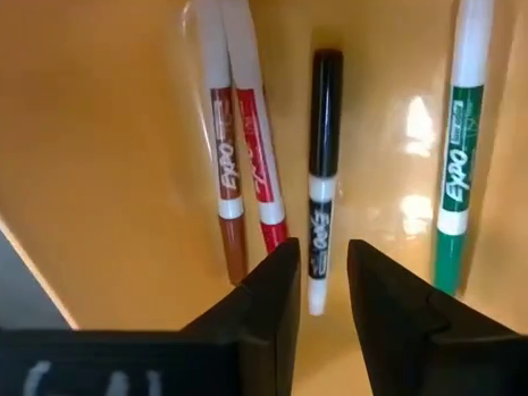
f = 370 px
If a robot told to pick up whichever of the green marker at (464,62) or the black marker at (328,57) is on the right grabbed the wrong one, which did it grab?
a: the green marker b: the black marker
b
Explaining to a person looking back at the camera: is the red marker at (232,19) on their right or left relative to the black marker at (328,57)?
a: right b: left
a
